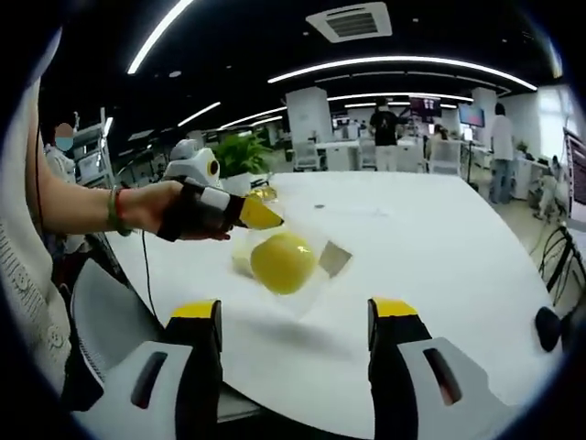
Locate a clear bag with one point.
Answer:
(319,256)

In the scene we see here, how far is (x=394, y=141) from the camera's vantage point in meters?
2.484

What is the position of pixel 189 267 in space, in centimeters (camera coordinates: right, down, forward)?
(-28.3, 13.4, 45.9)

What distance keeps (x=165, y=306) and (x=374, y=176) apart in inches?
42.61

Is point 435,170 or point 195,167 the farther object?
point 435,170

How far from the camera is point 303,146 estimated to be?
12.105 ft

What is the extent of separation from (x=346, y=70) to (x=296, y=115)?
202.3 cm

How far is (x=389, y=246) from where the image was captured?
16.22 inches

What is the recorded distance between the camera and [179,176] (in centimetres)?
22.8

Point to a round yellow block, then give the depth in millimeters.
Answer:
[283,262], 211 millimeters

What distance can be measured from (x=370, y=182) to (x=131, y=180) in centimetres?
623.8

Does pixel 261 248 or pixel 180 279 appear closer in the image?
pixel 261 248

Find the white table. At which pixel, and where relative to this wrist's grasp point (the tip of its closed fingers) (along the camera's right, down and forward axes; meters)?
(439, 238), offset (0.357, -0.002, 0.259)

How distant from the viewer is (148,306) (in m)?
0.316

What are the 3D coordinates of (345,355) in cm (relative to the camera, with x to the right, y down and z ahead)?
(6.9, 18.6, 20.7)

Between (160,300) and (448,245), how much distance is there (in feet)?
2.269

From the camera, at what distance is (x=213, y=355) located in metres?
0.064

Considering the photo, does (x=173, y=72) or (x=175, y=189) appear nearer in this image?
(x=175, y=189)

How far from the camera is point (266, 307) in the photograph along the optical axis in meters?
0.314

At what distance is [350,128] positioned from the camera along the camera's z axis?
5.133 m
